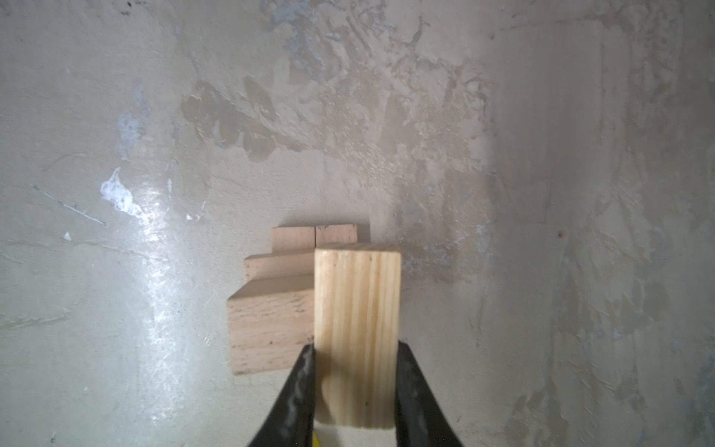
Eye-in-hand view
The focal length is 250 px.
- What's the range from the camera to the spot at (150, 148) in cm? Roughly is fine. Number only.
= 15
- Estimate the true distance between the tan block at (356, 309) and the spot at (618, 377). (in cm) Roughly is fine. Number only.
= 24
- What's the range from the camera to the spot at (618, 377) in cm? Roughly is fine. Number only.
= 19
- Camera-to-tan block at (356, 309) range in cm? Roughly is fine. Number only.
= 9
- Estimate the true distance between the spot at (76, 110) and the spot at (636, 125). (in cm) Roughly is fine. Number only.
= 38
- Distance from the spot at (619, 404) to the spot at (485, 283) in cm? Roughly is fine. Number only.
= 14
- what is distance of the spot at (76, 110) to the camera
(in cm) Roughly is fine. Number only.
= 14
- Could you tell me how far apart the spot at (72, 303) and the spot at (150, 148) really are in cm? Roughly is fine. Number only.
= 9
